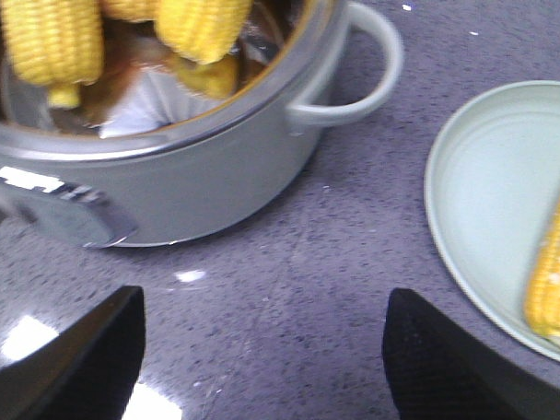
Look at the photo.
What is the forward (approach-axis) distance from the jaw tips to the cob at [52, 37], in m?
0.174m

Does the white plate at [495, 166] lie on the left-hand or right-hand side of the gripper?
Right

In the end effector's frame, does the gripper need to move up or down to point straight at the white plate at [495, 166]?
Down

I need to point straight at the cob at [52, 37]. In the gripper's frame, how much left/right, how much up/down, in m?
Left by 0.120m / up by 0.067m

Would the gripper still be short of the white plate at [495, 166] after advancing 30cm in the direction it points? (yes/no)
No

